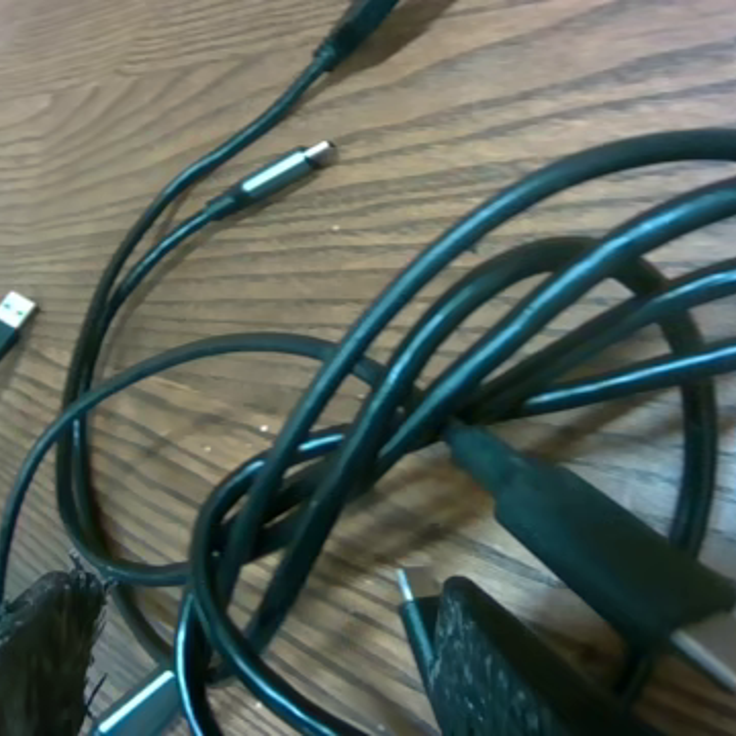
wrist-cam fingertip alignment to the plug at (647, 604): right by 40 mm; up by 19 mm
